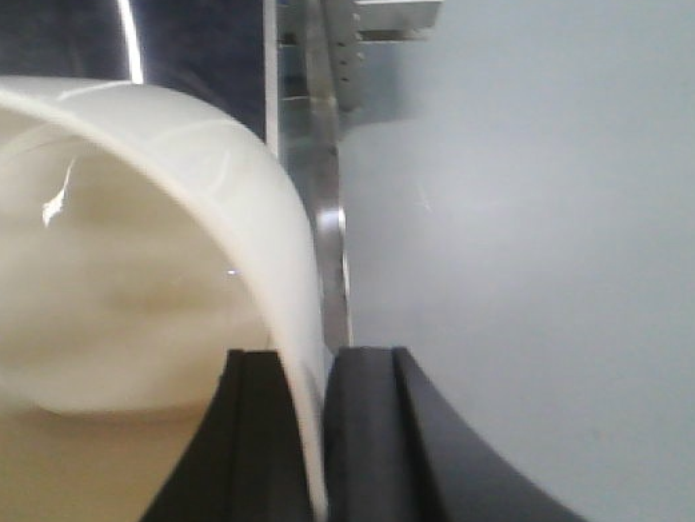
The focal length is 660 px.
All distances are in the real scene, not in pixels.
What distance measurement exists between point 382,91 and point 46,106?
121.0cm

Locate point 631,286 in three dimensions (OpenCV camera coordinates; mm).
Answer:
(458, 39, 1104)

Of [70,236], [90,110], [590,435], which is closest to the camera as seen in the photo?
[90,110]

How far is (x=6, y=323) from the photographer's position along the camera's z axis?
0.642 ft

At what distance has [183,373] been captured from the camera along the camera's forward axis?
191 mm

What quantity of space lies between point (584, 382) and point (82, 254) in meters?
0.998

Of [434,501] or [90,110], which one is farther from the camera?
[90,110]

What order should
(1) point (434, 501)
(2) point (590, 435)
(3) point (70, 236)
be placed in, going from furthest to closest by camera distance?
1. (2) point (590, 435)
2. (3) point (70, 236)
3. (1) point (434, 501)

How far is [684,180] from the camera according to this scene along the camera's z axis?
1.150 m

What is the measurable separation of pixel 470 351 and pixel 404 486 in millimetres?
1017

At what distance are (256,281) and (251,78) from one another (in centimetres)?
28.2

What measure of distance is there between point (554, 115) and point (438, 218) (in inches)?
11.49

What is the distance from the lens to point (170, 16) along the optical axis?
1.211 ft

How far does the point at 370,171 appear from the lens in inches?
50.25

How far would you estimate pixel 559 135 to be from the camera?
1190mm

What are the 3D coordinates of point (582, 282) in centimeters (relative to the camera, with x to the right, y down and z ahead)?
(38.3, 3.4, 110.9)

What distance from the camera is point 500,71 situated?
4.080 feet

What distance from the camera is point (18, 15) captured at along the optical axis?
1.210ft

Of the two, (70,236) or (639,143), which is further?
(639,143)

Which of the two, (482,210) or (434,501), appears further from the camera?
(482,210)

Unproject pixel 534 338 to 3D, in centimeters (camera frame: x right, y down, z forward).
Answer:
(29.7, 12.2, 108.5)

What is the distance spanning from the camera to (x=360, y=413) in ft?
0.325

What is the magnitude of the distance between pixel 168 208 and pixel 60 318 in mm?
47
